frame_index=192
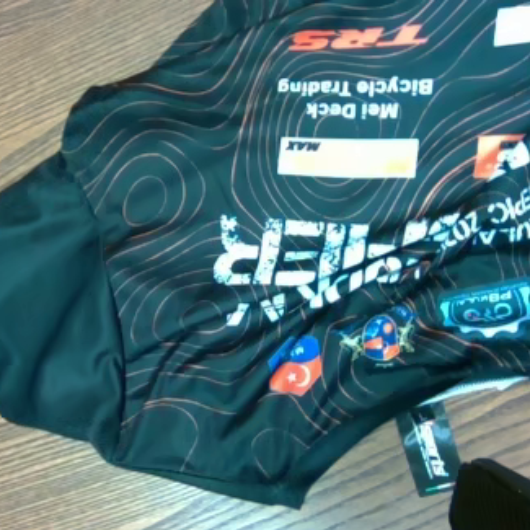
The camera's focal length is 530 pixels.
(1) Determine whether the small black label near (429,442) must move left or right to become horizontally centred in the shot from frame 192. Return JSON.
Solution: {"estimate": "left"}
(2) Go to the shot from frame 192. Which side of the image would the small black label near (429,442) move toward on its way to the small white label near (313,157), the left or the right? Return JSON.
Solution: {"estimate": "left"}
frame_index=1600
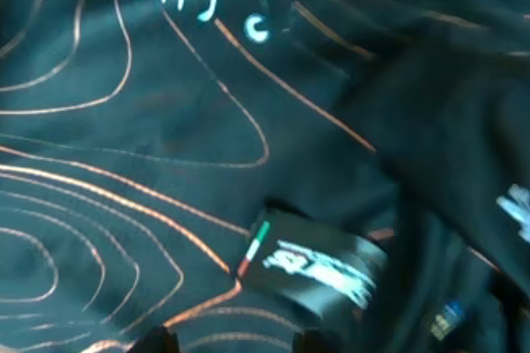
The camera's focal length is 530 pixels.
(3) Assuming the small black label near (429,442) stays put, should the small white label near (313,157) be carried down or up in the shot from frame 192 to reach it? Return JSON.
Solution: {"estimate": "down"}
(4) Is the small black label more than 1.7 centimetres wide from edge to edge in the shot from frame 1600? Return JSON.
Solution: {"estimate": true}
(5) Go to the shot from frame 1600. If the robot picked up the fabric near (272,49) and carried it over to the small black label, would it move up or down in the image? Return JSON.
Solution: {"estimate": "down"}
